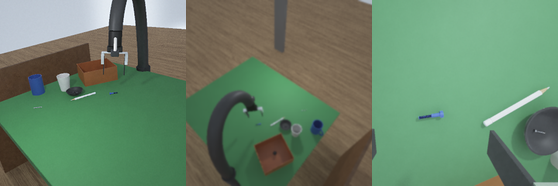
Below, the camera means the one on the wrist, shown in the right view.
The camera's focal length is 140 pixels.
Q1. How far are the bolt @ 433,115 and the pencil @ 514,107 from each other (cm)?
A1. 14.6 cm

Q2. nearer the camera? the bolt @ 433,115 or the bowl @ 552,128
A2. the bolt

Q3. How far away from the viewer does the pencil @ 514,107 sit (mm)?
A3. 268 mm

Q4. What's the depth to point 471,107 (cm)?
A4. 25.1 cm

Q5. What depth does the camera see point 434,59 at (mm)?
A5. 216 mm

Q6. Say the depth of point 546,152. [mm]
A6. 292 mm

